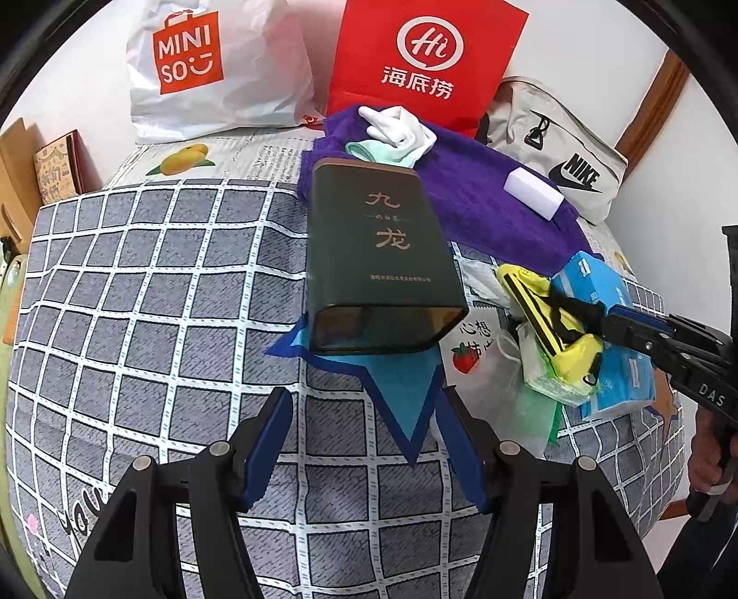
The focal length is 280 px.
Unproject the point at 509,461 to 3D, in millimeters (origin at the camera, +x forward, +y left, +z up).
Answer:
(67, -42, -41)

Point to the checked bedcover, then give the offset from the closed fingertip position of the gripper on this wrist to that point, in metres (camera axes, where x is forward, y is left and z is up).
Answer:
[138, 277], offset (0.031, 0.169, 0.067)

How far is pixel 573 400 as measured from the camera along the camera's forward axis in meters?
0.169

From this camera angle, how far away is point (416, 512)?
0.134 m

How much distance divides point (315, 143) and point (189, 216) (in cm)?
13.6

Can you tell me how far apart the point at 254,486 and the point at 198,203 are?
0.215m

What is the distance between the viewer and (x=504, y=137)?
346mm

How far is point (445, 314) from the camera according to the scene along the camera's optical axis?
0.462 feet

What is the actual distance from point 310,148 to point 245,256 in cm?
18.8

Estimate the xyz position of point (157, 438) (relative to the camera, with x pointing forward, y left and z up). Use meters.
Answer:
(0.120, 0.118, -0.068)

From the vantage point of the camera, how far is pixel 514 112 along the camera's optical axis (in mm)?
310

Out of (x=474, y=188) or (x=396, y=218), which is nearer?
(x=396, y=218)

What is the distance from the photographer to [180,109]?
0.682ft

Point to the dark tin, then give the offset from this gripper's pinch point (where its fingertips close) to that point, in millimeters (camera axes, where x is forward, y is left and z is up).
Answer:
(378,258), offset (6, -7, 65)

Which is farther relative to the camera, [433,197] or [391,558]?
[433,197]

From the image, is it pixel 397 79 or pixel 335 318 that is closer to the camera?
pixel 335 318

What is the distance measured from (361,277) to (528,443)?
16.5cm

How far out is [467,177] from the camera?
31.7cm

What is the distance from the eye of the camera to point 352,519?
0.414 ft
